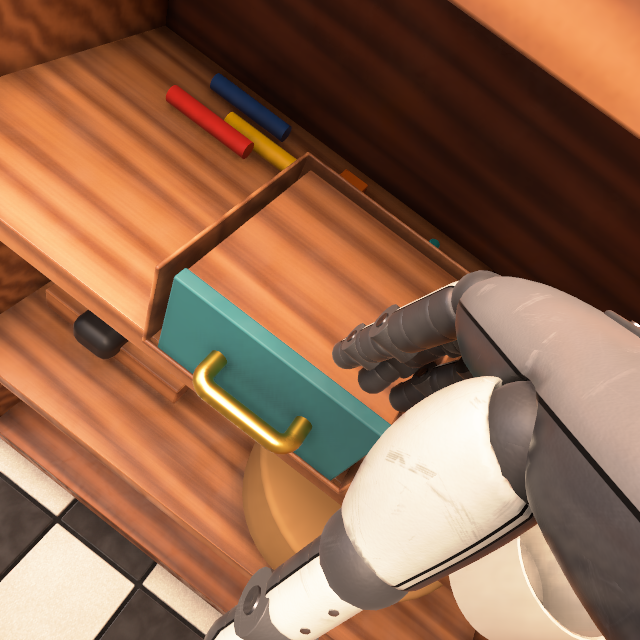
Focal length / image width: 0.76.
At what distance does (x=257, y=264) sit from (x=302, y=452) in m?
0.16

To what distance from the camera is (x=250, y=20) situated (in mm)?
642

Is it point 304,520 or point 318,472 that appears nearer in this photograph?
point 318,472

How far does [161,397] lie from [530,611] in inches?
25.91

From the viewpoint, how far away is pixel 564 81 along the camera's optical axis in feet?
0.56

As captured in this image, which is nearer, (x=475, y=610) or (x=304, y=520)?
(x=475, y=610)

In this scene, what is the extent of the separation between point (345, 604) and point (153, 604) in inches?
44.86

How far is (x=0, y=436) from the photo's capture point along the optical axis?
1.07m

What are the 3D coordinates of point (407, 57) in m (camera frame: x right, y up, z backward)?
(0.102, 0.307, -0.575)

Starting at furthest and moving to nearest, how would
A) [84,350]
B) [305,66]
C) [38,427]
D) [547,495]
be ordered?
[38,427]
[84,350]
[305,66]
[547,495]

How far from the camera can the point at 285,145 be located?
0.66 metres

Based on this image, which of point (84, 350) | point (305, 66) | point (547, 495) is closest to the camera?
point (547, 495)

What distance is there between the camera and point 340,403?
35.0 cm

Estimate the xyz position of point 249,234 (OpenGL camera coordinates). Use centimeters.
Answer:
(-5.8, 7.1, -40.8)

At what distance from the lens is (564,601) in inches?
16.54

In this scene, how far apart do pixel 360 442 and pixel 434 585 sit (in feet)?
1.33

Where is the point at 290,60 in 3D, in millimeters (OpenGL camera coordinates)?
(-39, 342, -648)

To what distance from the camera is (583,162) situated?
21.69 inches

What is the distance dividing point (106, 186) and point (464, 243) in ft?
1.51

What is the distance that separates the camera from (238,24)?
653mm

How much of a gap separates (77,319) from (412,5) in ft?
2.10

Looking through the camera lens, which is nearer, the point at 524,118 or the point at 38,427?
the point at 524,118

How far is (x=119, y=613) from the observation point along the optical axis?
1012 millimetres
